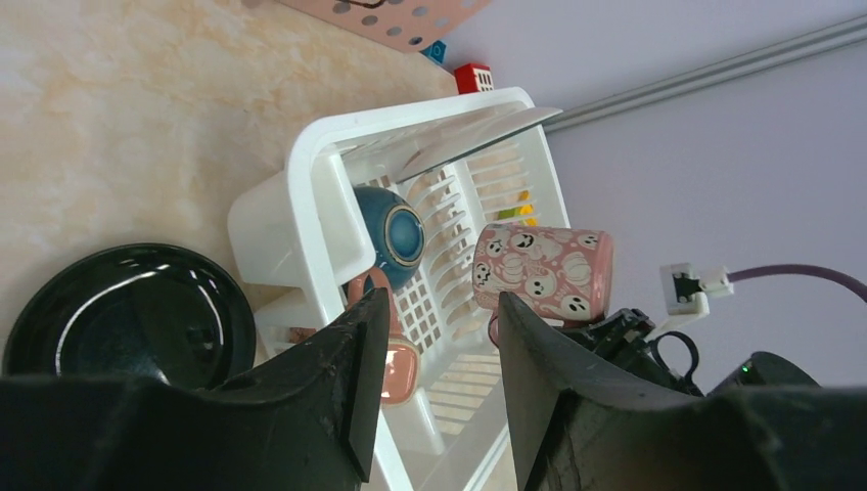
Q1. does the gripper need to shift left to line up with the pinkish cup at x=546, y=263
True or false?
A1. false

Q2. find the forward offset of the pinkish cup at x=546, y=263 from the fingertips along the tool axis
Roughly is fine. Write numbers in words.
A2. six inches

Q3. Say whether the dark plate at x=139, y=312 is left of the gripper. True or false?
A3. true

Q4. Looking at this frame, how far are the fingertips from the dish rack at x=444, y=432? Roughly is fine. Write numbers in words.
A4. thirteen inches

Q5. Tool tip moves 1.8 inches along its heading. Still short of the dark plate at x=139, y=312 afterwards? True or false?
A5. true

